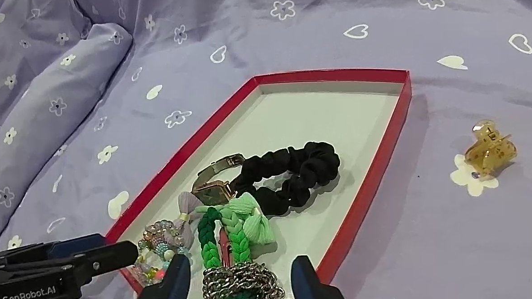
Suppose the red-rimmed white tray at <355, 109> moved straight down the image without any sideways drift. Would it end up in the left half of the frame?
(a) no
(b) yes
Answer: a
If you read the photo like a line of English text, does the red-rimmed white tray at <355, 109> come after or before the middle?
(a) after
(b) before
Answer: a
